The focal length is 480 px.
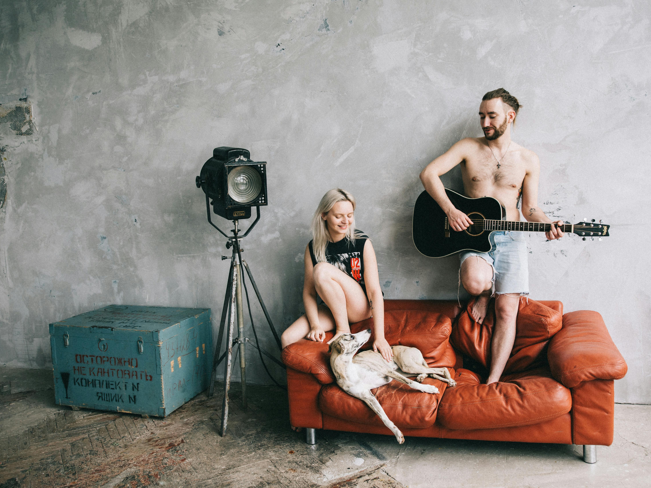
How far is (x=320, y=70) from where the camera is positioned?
3100 millimetres

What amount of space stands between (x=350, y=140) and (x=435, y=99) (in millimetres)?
579

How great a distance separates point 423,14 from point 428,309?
1800mm

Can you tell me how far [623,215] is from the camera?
9.23 ft

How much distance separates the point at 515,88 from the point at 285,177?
1.54 metres

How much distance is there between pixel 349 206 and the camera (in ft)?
8.89

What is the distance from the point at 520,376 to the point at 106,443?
231 cm

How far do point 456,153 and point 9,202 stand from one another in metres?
3.47

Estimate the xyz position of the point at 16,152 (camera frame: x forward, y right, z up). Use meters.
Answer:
(3.75, -2.44, 0.72)

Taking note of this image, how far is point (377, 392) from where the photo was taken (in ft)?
7.74

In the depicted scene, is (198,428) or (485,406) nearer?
(485,406)

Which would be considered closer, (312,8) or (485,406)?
(485,406)

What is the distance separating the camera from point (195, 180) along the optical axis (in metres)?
3.43

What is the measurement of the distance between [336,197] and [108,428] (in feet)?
6.37

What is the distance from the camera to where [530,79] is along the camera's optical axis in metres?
2.81

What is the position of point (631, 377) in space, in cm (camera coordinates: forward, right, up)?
(291, 187, -82)

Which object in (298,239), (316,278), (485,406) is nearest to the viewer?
(485,406)

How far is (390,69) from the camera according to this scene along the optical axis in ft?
9.80

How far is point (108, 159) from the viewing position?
355 cm

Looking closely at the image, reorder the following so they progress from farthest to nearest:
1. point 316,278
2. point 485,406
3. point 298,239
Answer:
1. point 298,239
2. point 316,278
3. point 485,406

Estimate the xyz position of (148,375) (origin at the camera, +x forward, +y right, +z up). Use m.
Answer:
(2.92, -1.09, -0.81)

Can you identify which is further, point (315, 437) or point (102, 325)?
point (102, 325)

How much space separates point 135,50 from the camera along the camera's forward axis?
3413 millimetres
